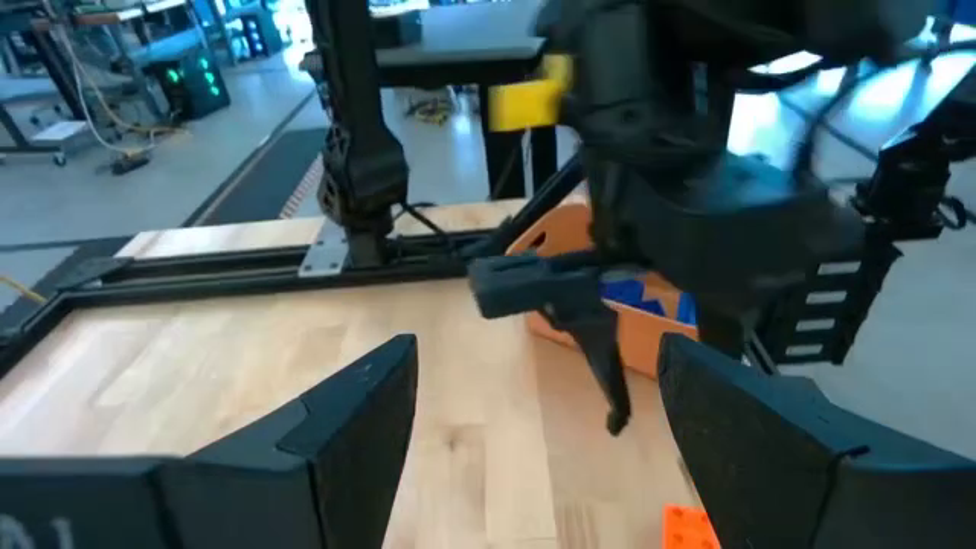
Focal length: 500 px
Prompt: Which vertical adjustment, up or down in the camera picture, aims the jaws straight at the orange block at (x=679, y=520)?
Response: down

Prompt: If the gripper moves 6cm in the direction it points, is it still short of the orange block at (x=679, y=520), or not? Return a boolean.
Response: true

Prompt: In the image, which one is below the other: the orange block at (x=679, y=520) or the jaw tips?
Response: the orange block at (x=679, y=520)

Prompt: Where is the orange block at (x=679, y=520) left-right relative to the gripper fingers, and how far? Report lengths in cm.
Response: 10.4cm to the right

